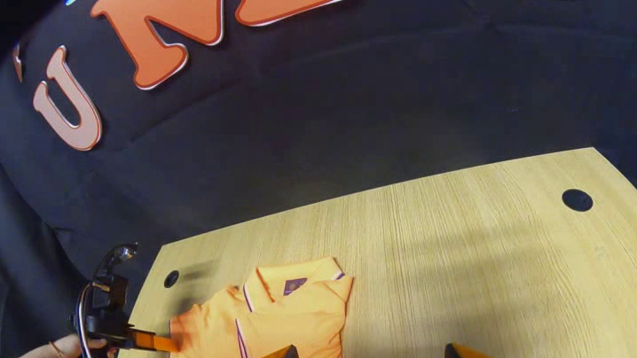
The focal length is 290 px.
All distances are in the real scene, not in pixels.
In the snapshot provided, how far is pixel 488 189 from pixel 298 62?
374 mm

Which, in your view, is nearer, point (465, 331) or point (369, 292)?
point (465, 331)

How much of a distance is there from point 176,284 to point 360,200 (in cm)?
47.0

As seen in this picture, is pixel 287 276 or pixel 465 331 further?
pixel 287 276

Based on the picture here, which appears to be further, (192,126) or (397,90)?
(192,126)

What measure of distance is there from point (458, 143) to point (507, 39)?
225 mm

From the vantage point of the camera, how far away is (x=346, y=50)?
0.341 meters

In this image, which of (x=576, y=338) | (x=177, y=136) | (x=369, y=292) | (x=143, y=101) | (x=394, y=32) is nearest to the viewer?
(x=576, y=338)

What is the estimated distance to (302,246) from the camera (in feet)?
1.620

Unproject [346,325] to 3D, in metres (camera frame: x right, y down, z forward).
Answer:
(0.031, 0.211, 0.318)

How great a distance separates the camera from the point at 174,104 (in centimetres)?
41.4

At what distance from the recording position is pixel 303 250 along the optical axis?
0.482 meters

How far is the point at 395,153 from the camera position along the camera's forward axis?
47.6cm

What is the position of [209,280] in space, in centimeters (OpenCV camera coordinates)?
(-23.2, 22.2, 52.3)

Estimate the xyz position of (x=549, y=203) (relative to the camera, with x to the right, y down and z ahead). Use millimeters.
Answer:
(355, 23, 337)

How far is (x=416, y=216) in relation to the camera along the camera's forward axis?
440mm

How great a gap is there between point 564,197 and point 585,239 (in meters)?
0.101

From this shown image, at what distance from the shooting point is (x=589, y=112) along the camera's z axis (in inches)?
12.39

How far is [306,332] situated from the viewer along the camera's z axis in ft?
1.063

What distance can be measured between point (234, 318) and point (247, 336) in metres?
0.049

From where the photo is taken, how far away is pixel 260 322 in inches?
14.46

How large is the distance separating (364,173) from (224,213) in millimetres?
333

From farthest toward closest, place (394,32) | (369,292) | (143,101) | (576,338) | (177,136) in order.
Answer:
(177,136), (143,101), (369,292), (394,32), (576,338)
